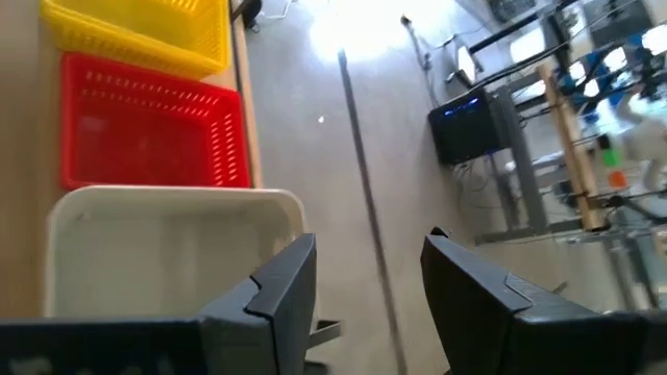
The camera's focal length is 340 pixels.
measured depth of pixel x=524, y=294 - 7 cm
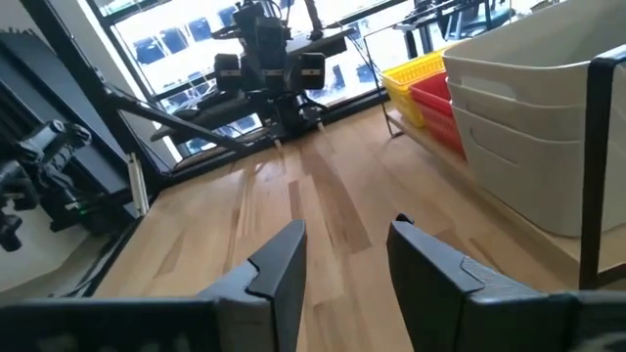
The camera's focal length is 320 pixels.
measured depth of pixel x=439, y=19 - 244 cm
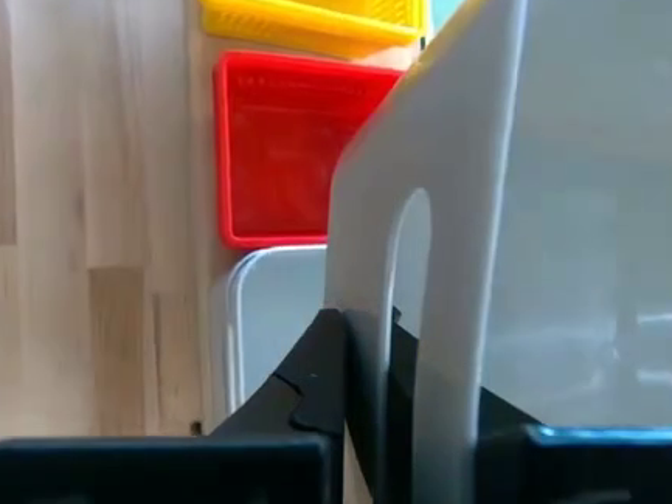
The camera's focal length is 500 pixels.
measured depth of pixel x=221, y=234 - 39 cm
